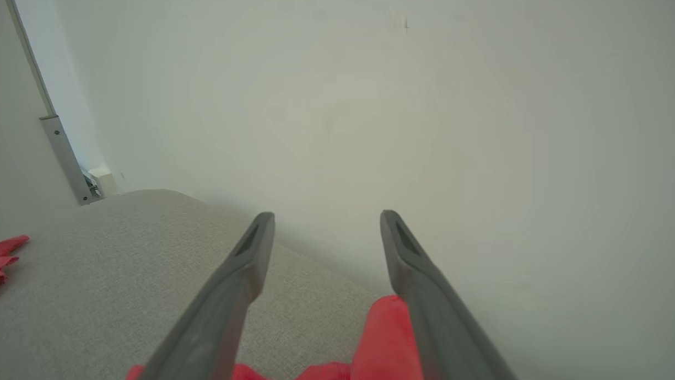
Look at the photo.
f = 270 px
> What's the z-distance of point (x=80, y=331) from the camera, in millimetres?
203
> Which would the camera see as farther away: point (x=505, y=191) or the pale wall at (x=369, y=102)?
pale wall at (x=369, y=102)
> What's the spatial distance between point (x=234, y=64) and point (x=225, y=221), in millimetres?
265
